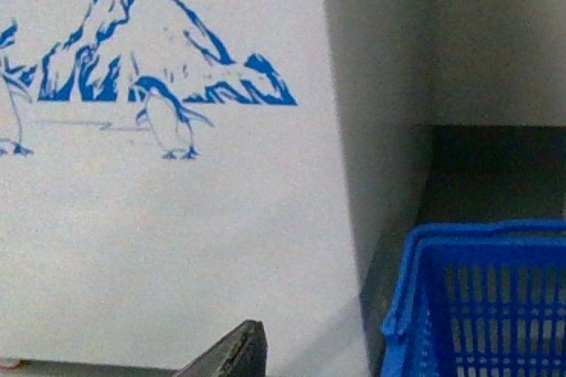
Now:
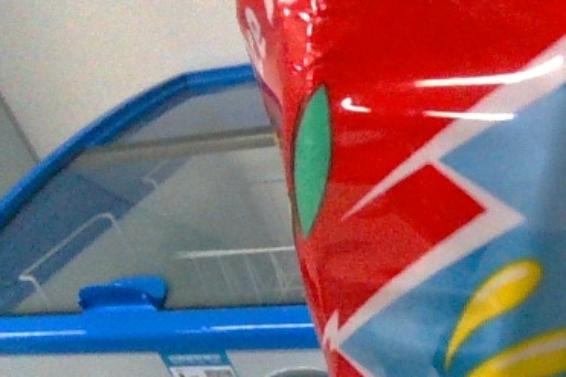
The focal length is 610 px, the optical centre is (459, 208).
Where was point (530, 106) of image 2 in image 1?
out of view
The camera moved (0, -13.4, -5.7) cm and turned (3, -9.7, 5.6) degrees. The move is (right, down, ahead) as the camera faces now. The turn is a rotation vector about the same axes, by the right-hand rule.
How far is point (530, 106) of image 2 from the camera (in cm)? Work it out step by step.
Match in image 1: out of view, so can't triangulate
Depth by eye ~ 6.0 cm
